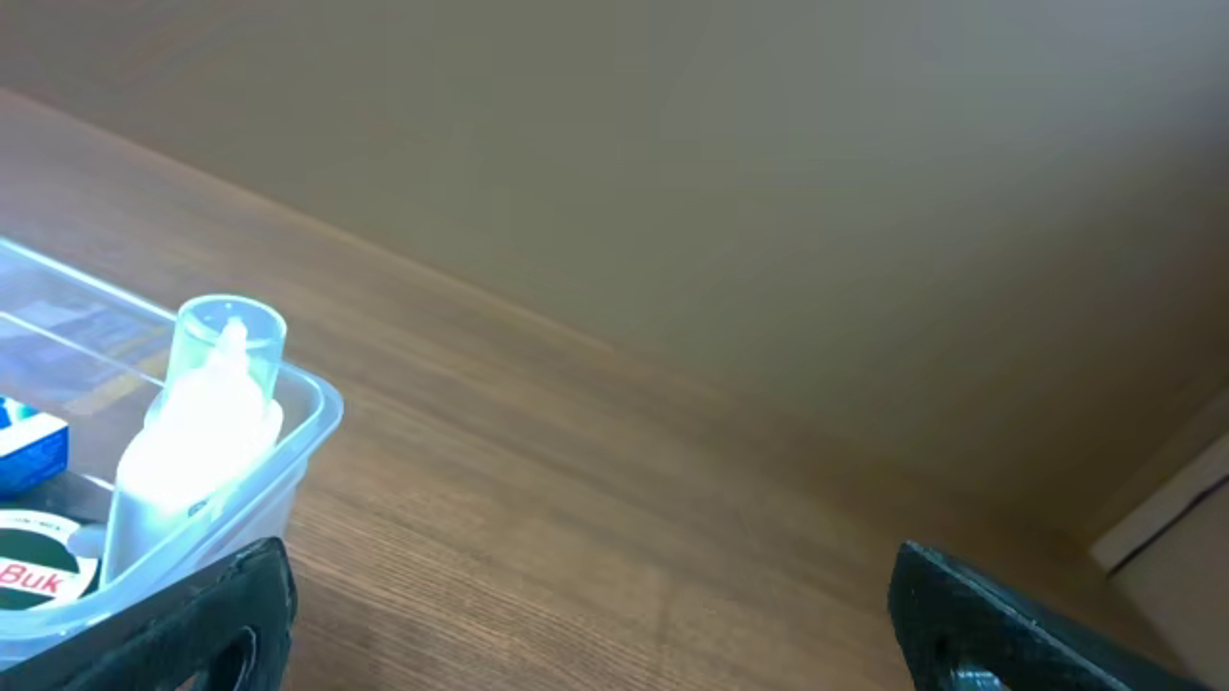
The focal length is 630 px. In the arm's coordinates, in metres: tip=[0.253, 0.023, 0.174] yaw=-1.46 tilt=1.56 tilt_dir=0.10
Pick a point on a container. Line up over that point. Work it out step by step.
Container: pixel (83, 333)
Going straight down, the gripper lands: below the image
Gap right in the image ≈ -0.194 m
Gap up in the image ≈ 0.166 m
Image right, in the arm's axes = (cos(yaw), sin(yaw)) = (cos(-1.46), sin(-1.46)) = (0.111, -0.994)
Image up, in the arm's axes = (-sin(yaw), cos(yaw)) = (0.994, 0.111)
Move = gap right × image right + gap up × image up = -0.194 × (0.111, -0.994) + 0.166 × (0.994, 0.111) = (0.143, 0.211) m
New position = tip + move = (0.253, 0.023) + (0.143, 0.211) = (0.396, 0.234) m
Distance to move = √(0.143² + 0.211²) = 0.255 m
Lined up before the move (within 0.02 m)? 0.255 ≥ 0.02, so no
